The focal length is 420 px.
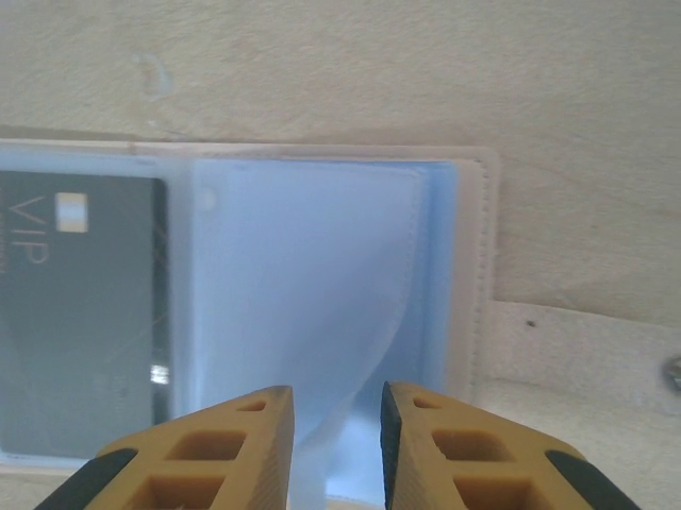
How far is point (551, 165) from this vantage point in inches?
4.37

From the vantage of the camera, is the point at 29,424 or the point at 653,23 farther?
the point at 29,424

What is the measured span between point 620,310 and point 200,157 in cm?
12.5

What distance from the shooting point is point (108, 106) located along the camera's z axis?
0.121 metres

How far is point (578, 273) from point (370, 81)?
77mm

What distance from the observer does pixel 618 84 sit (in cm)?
10.7

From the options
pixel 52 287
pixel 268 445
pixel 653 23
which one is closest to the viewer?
pixel 268 445

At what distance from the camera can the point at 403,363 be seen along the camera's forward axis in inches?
4.60

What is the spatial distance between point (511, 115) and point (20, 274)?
0.148m

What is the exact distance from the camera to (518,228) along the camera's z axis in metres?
0.114

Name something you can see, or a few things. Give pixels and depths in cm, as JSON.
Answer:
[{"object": "card holder", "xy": [310, 276], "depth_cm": 11.6}]

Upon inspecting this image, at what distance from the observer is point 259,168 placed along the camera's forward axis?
0.117 meters

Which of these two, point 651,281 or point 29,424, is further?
point 29,424

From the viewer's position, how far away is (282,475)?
81 millimetres

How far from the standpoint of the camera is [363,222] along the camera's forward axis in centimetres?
11.4

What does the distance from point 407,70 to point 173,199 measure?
7.4 centimetres

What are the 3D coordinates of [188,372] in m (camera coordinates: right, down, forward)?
(-0.046, 0.037, 0.128)

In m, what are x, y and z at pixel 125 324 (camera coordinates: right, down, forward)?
(-0.064, 0.022, 0.125)
